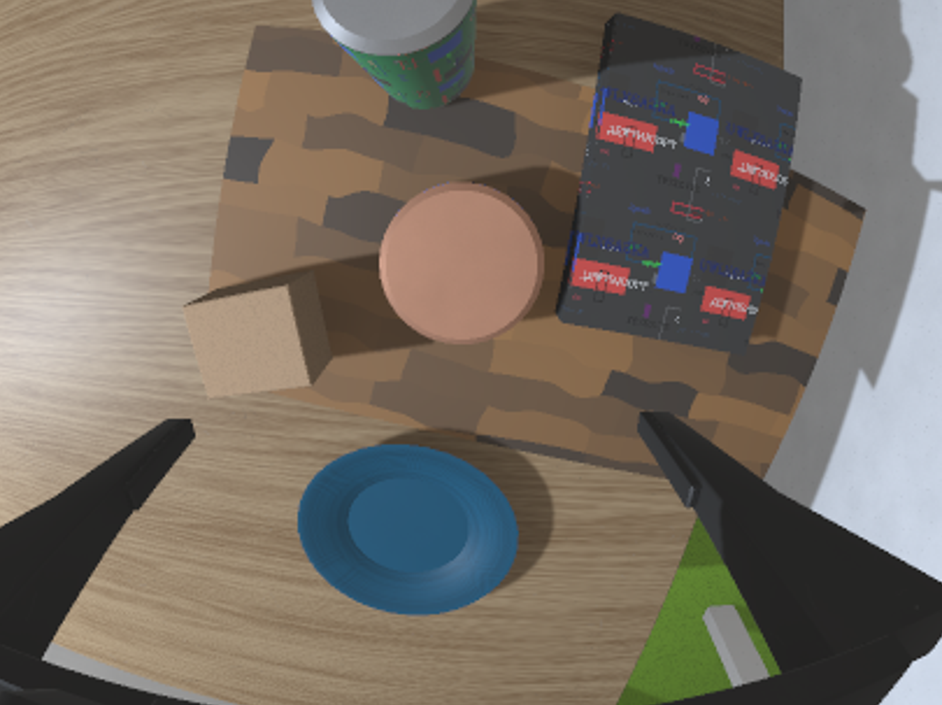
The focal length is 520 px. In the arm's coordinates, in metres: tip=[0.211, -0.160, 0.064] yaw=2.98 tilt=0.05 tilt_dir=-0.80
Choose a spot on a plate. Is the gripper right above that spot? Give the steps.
Plate: pixel (408, 529)
Going straight down, the gripper lands at: (442, 288)
Error right in the image: about -0.031 m
Error up in the image: about -0.176 m
Image right, in the arm's axes = (cos(yaw), sin(yaw)) = (cos(2.98), sin(2.98)) = (-0.987, 0.161)
Image up, in the arm's axes = (-sin(yaw), cos(yaw)) = (-0.161, -0.987)
Move = error right * image right + error up * image up = -0.031 * (-0.987, 0.161) + (-0.176) * (-0.161, -0.987) = (0.059, 0.169) m
Target = tip + move = (0.211, -0.160) + (0.059, 0.169) = (0.270, 0.009) m
Distance to move = sqrt(0.059^2 + 0.169^2) = 0.179 m
Lined up (within 0.02 m)? 0.179 >= 0.02, so no
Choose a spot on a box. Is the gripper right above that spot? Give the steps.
Box: pixel (259, 336)
Going straight down, the gripper lands at: (442, 288)
Error right in the image: about -0.098 m
Error up in the image: about -0.021 m
Image right, in the arm's axes = (cos(yaw), sin(yaw)) = (cos(2.98), sin(2.98)) = (-0.987, 0.161)
Image up, in the arm's axes = (-sin(yaw), cos(yaw)) = (-0.161, -0.987)
Move = error right * image right + error up * image up = -0.098 * (-0.987, 0.161) + (-0.021) * (-0.161, -0.987) = (0.100, 0.005) m
Target = tip + move = (0.211, -0.160) + (0.100, 0.005) = (0.311, -0.155) m
Distance to move = sqrt(0.100^2 + 0.005^2) = 0.100 m
Lined up (within 0.02 m)? 0.100 >= 0.02, so no
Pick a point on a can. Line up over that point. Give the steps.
Can: pixel (461, 264)
Going straight down, the gripper lands at: (442, 288)
Error right in the image: about 0.009 m
Error up in the image: about 0.013 m
Image right, in the arm's axes = (cos(yaw), sin(yaw)) = (cos(2.98), sin(2.98)) = (-0.987, 0.161)
Image up, in the arm's axes = (-sin(yaw), cos(yaw)) = (-0.161, -0.987)
Move = error right * image right + error up * image up = 0.009 * (-0.987, 0.161) + 0.013 * (-0.161, -0.987) = (-0.011, -0.011) m
Target = tip + move = (0.211, -0.160) + (-0.011, -0.011) = (0.200, -0.171) m
Distance to move = sqrt((-0.011)^2 + (-0.011)^2) = 0.016 m
Lined up to begin with (within 0.02 m)? 0.016 < 0.02, so yes
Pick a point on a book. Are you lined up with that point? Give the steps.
Book: pixel (678, 189)
Going straight down, the gripper lands at: (442, 288)
Error right in the image: about 0.126 m
Error up in the image: about 0.054 m
Image right, in the arm's axes = (cos(yaw), sin(yaw)) = (cos(2.98), sin(2.98)) = (-0.987, 0.161)
Image up, in the arm's axes = (-sin(yaw), cos(yaw)) = (-0.161, -0.987)
Move = error right * image right + error up * image up = 0.126 * (-0.987, 0.161) + 0.054 * (-0.161, -0.987) = (-0.133, -0.033) m
Target = tip + move = (0.211, -0.160) + (-0.133, -0.033) = (0.078, -0.193) m
Distance to move = sqrt((-0.133)^2 + (-0.033)^2) = 0.137 m
Lined up (within 0.02 m)? 0.137 >= 0.02, so no
